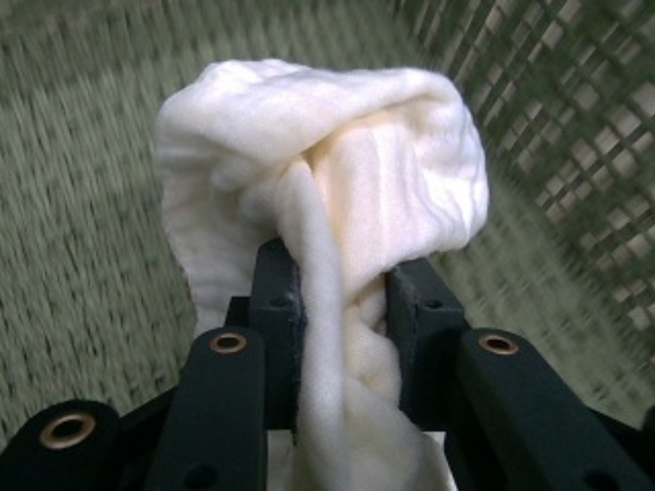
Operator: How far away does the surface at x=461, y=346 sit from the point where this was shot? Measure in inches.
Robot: 2.9 in
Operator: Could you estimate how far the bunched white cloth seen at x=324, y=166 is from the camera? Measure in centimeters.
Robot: 9.5 cm
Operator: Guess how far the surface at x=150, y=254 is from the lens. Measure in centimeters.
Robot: 19.0 cm
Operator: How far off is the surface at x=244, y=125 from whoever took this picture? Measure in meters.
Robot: 0.091 m
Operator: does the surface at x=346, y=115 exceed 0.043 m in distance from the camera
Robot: Yes
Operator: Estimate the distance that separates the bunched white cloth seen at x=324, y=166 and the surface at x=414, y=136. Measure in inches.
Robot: 1.0 in
